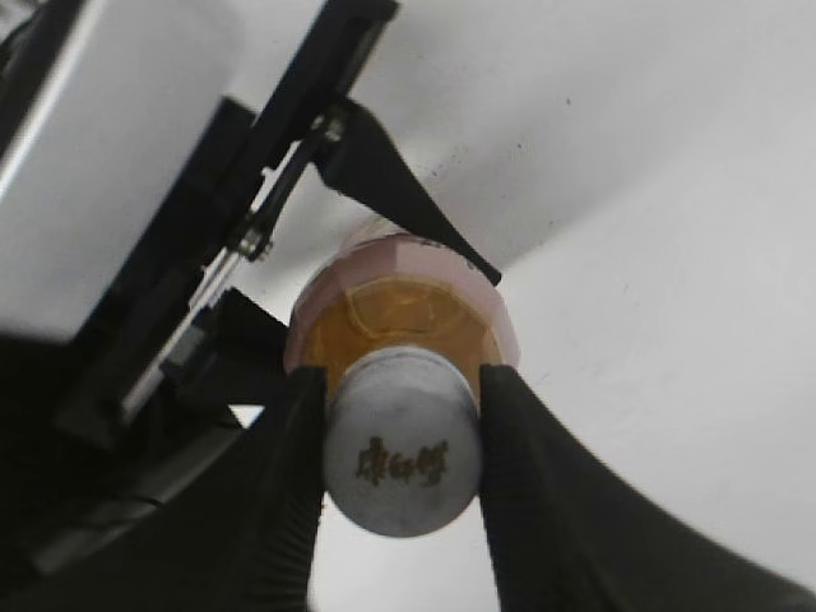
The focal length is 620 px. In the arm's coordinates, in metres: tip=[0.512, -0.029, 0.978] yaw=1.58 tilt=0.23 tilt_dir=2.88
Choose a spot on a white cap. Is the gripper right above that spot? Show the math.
White cap: at (402, 440)
Going straight down, the gripper lands at: (405, 414)
Error right in the image ~ -0.001 m
Error up in the image ~ 0.002 m
Image right, in the arm's axes = (cos(yaw), sin(yaw)) = (cos(1.58), sin(1.58)) = (-0.009, 1.000)
Image up, in the arm's axes = (-sin(yaw), cos(yaw)) = (-1.000, -0.009)
Move = error right * image right + error up * image up = -0.001 * (-0.009, 1.000) + 0.002 * (-1.000, -0.009) = (-0.002, -0.001) m
New position = tip + move = (0.512, -0.029) + (-0.002, -0.001) = (0.510, -0.030) m
Length of the move = sqrt((-0.002)**2 + (-0.001)**2) = 0.002 m
Lined up (within 0.02 m)? 0.002 < 0.02, so yes
